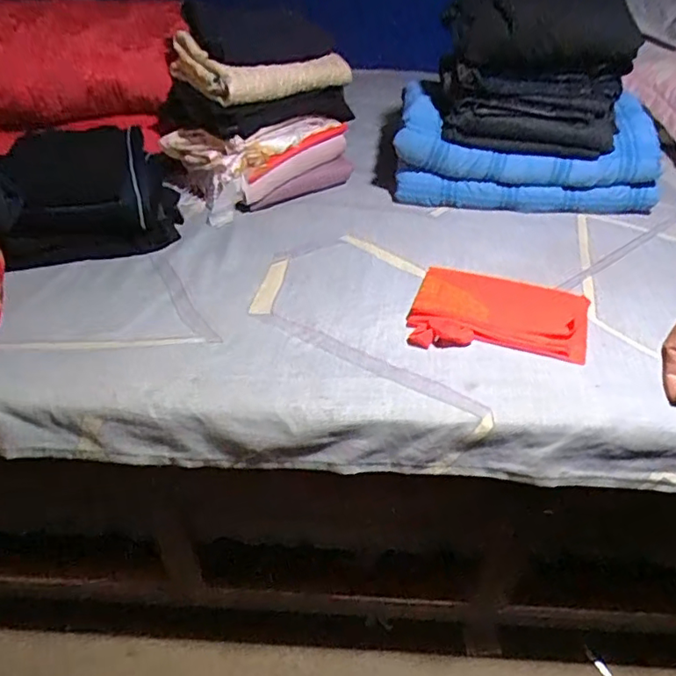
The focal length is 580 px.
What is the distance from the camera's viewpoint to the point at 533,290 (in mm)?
875

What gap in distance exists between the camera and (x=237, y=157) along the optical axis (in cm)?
102.3

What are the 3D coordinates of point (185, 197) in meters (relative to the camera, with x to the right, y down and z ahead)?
(-0.292, -0.269, 1.105)

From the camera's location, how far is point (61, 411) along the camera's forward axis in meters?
0.719

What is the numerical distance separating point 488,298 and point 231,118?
0.548 metres

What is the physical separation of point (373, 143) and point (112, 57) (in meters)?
0.555

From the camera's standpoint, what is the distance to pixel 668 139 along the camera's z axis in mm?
1236

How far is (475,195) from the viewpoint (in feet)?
3.505

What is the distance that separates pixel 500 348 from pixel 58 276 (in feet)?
2.301

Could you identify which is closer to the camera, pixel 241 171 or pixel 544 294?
pixel 544 294

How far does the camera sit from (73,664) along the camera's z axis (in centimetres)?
110.5

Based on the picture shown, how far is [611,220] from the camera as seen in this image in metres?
1.057

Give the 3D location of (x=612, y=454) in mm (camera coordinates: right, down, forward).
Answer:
(329, 139, 690)

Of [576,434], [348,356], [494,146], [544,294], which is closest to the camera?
[576,434]

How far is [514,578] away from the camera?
931 mm

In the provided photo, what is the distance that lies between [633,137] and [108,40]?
0.978 m

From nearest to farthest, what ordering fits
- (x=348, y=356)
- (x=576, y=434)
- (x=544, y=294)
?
(x=576, y=434) → (x=348, y=356) → (x=544, y=294)

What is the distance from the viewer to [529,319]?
0.792 m

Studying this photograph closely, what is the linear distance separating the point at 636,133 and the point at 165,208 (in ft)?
2.825

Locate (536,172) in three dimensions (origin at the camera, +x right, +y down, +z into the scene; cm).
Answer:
(35.4, -29.4, 102.4)

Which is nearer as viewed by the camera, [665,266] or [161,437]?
[161,437]

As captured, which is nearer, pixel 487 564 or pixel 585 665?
pixel 487 564

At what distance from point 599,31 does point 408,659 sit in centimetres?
116.7
